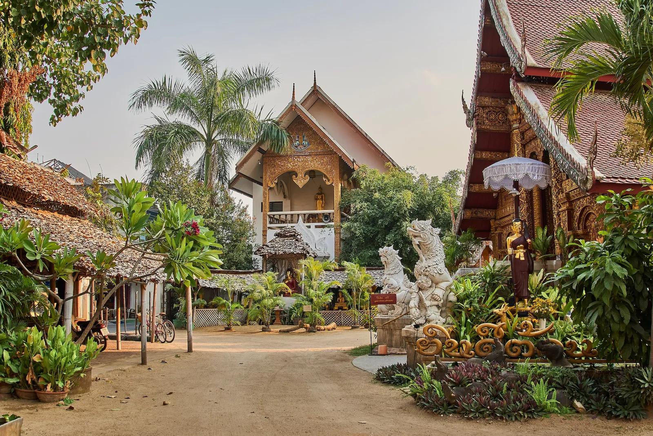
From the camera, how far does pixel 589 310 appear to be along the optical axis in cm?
659

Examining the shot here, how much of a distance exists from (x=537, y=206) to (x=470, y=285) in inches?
154

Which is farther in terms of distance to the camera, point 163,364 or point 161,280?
point 161,280

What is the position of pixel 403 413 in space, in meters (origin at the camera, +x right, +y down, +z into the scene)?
(0.92, 2.33, 6.82)

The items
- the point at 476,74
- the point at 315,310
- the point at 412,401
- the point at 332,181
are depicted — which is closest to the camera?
the point at 412,401

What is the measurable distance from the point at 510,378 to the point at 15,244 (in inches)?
262

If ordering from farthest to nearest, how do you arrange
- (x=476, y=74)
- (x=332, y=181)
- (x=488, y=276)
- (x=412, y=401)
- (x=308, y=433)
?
(x=332, y=181)
(x=476, y=74)
(x=488, y=276)
(x=412, y=401)
(x=308, y=433)

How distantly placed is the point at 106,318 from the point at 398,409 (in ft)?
51.5

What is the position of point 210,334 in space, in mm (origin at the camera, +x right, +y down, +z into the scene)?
(-4029, 4050, 19891)

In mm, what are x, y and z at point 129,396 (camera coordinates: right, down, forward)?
(-2927, 2645, 8492)

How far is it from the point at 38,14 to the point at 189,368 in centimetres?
737

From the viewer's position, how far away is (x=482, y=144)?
46.9 feet

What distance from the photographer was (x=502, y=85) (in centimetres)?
1366

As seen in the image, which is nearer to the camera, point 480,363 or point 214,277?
point 480,363

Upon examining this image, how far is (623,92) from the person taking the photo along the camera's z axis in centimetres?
677

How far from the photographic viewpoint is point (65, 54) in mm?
9258

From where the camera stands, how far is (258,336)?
62.6 ft

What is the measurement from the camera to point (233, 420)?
263 inches

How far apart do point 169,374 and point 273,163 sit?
16167 millimetres

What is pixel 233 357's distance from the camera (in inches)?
524

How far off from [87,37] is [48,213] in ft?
21.7

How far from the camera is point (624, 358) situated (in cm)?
651

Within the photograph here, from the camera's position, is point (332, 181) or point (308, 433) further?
point (332, 181)
